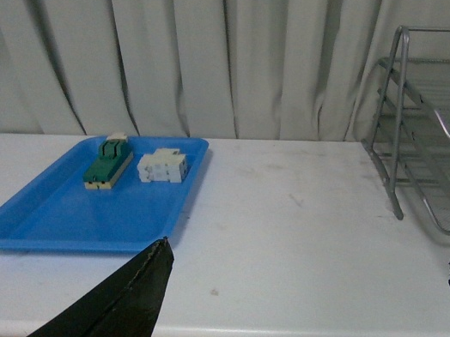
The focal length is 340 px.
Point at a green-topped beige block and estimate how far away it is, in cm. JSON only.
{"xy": [108, 162], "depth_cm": 60.8}
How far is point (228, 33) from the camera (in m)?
0.629
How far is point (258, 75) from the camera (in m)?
0.667
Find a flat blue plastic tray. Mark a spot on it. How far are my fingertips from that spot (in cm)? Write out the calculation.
Where the fingertips would meet: pixel (304, 242), depth ~ 10.2 cm
Flat blue plastic tray: pixel (60, 212), depth ~ 53.4 cm
Ahead = object depth - fingertip depth = 53.4 - 10.2 = 43.2 cm
Right of the fingertips ~ -34.5 cm
Down from the fingertips ~ 4.4 cm
Straight-line distance = sqrt(ahead**2 + right**2 + down**2) = sqrt(43.2**2 + (-34.5)**2 + 4.4**2) = 55.5 cm
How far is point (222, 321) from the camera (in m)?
0.373
